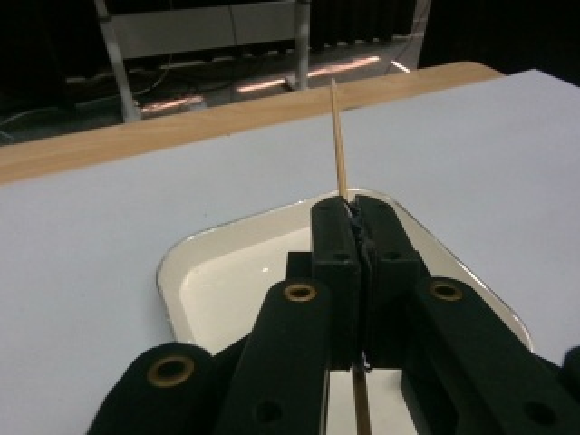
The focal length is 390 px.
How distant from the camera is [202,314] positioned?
20.8cm

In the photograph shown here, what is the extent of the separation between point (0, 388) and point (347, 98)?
39.2 cm

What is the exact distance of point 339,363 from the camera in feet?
0.262

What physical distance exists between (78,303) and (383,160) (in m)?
0.236

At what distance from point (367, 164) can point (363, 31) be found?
7.542 feet

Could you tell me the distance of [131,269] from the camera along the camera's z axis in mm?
234

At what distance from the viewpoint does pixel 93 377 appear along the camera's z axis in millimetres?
186

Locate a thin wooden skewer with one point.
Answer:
[338,136]

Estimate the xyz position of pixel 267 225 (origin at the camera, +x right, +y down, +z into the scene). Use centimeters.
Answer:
(-1.4, 0.5, 24.4)

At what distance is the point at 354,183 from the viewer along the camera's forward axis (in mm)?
298

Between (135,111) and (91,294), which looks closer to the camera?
(91,294)

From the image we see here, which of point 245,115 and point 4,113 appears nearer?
point 245,115

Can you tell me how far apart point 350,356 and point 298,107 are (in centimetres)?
38.2

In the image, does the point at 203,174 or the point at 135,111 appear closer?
the point at 203,174

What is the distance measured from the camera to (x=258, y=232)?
9.58 inches

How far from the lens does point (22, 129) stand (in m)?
1.520

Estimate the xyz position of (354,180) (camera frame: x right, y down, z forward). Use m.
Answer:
(0.050, -0.029, 0.301)

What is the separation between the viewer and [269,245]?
0.245 meters
